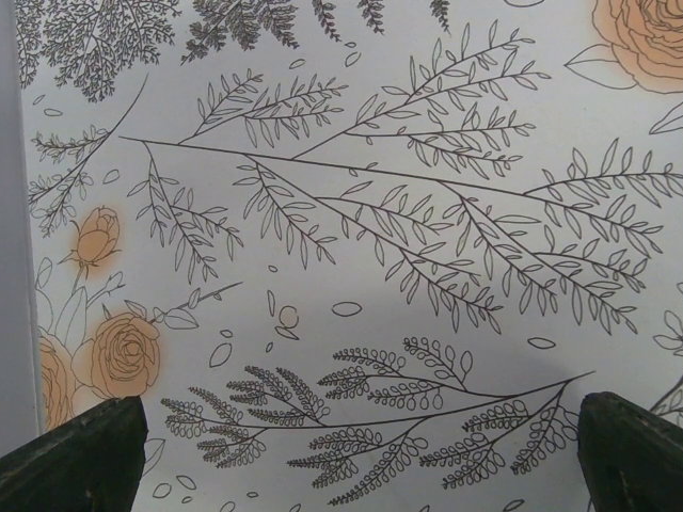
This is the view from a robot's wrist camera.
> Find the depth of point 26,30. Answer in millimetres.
Looks like 174 millimetres.
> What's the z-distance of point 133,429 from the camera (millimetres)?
About 93 millimetres from the camera.
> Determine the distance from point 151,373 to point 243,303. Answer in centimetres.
About 3.7 centimetres.
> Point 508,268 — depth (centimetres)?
Looks like 10.7 centimetres.
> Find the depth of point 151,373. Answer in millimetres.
Roughly 137 millimetres.
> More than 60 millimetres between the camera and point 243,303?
yes
